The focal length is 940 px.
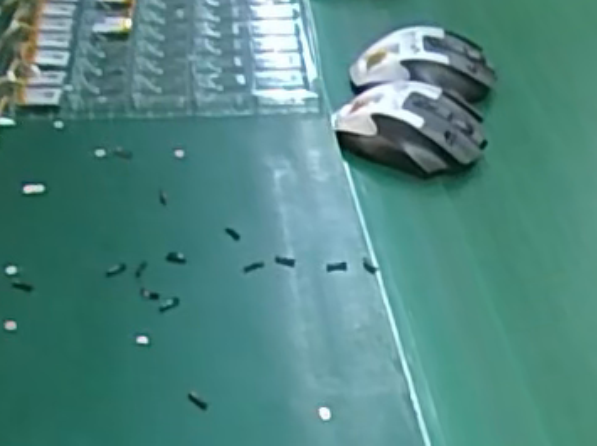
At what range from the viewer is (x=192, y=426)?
1.667 feet

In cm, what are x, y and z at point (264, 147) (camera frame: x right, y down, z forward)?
(-2.5, -5.6, 70.9)

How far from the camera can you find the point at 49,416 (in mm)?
505

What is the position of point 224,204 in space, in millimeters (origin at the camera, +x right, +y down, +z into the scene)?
(-51, -12, 651)

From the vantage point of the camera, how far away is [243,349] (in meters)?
0.550

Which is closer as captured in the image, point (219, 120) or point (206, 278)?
point (206, 278)

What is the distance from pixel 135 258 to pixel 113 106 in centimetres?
18.2

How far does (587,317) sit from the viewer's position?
59.7 cm

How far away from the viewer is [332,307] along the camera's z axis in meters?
0.584

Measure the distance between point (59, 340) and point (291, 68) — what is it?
0.336 m

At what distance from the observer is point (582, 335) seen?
58.3cm

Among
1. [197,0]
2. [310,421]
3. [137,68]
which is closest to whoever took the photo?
[310,421]

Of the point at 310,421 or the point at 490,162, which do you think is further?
the point at 490,162

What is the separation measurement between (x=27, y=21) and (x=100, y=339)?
395 millimetres

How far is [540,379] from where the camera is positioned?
1.833 ft

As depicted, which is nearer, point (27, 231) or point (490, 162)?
point (27, 231)

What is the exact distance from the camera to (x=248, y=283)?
597 mm

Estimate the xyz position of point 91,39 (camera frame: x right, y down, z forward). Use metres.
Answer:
(-0.176, -0.155, 0.822)

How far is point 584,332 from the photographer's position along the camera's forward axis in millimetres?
586

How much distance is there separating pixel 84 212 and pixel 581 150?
385 mm

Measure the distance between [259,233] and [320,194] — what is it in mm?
65

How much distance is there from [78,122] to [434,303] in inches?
12.16

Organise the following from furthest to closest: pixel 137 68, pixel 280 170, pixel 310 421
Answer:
pixel 137 68 > pixel 280 170 > pixel 310 421
